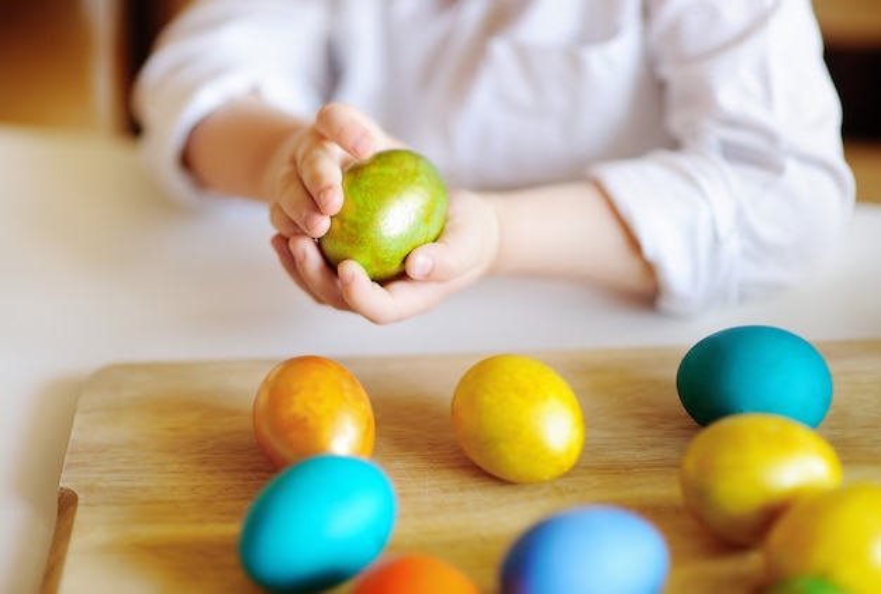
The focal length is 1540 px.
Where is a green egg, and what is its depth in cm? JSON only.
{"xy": [755, 376], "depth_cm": 57.7}
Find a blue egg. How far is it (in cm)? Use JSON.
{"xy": [317, 524], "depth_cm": 49.8}
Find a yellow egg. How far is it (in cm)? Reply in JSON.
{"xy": [753, 473], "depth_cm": 51.5}
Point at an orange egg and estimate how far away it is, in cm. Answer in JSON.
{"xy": [311, 411], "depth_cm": 55.6}
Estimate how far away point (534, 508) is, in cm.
55.9
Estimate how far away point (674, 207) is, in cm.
69.9
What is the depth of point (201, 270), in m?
0.748
